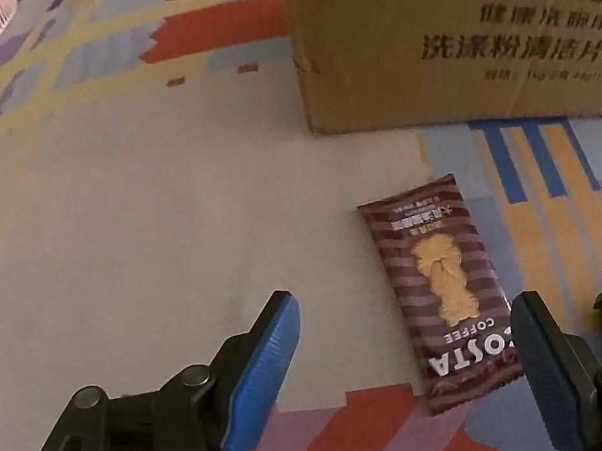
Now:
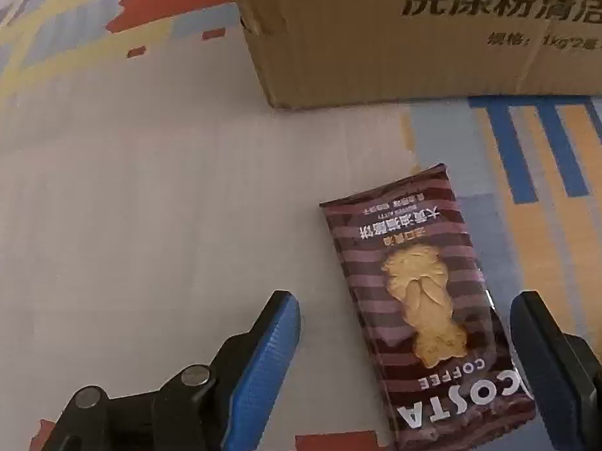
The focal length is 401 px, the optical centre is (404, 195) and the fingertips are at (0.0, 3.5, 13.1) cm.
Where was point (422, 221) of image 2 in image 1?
[439, 216]
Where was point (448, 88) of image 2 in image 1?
[454, 114]
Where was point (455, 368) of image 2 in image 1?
[471, 325]
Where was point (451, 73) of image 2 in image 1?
[457, 102]
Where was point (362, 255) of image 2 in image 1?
[394, 242]
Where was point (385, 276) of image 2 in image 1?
[413, 258]
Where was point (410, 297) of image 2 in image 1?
[434, 273]
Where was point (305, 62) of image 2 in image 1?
[344, 95]
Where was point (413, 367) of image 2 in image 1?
[439, 326]
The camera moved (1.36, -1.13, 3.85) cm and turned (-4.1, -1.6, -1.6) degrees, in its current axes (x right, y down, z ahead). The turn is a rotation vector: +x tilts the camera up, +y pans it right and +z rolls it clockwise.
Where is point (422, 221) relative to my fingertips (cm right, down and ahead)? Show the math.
In image 1: (439, 216)
Lens distortion: small
Without the rotation = (439, 216) rotated by (4.1, 1.6, 1.6) degrees = (450, 188)
Parallax in y = 188 - 221 = -33 px
Pixels from centre = 188 - 195 = -7 px
Depth = (focal length * move down - pixels from centre * move ahead) / parallax = (401 * (-1.13) - (-7) * 3.85) / (-33) = (-453.13 - (-26.95)) / (-33) = -426.18 / (-33) = 12.9 cm
Right of the camera = (x - centre x) * depth / focal length = (422 - 404) * 12.9 / 401 = 0.6 cm
Down from the camera = (y - centre y) * depth / focal length = (221 - 195) * 12.9 / 401 = 0.8 cm
From the fingertips = (right, down, depth) - fingertips = (0.6, 0.8, 12.9) - (0.0, 3.5, 13.1) = (0.6, -2.7, -0.2) cm
Between the fingers? no
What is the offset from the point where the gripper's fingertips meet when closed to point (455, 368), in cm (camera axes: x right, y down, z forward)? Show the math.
In image 1: (471, 325)
Lens distortion: noticeable, but triangulation still works here
Without the rotation = (471, 325) rotated by (4.1, 1.6, 1.6) degrees = (478, 296)
Parallax in y = 296 - 368 = -72 px
Pixels from centre = 296 - 195 = 101 px
Depth = (focal length * move down - pixels from centre * move ahead) / parallax = (401 * (-1.13) - 101 * 3.85) / (-72) = (-453.13 - 388.85) / (-72) = -841.98 / (-72) = 11.7 cm
Right of the camera: about 1.6 cm
Down from the camera: about 5.4 cm
From the fingertips = (right, down, depth) - fingertips = (1.6, 5.4, 11.7) - (0.0, 3.5, 13.1) = (1.6, 1.9, -1.4) cm
Between the fingers? maybe
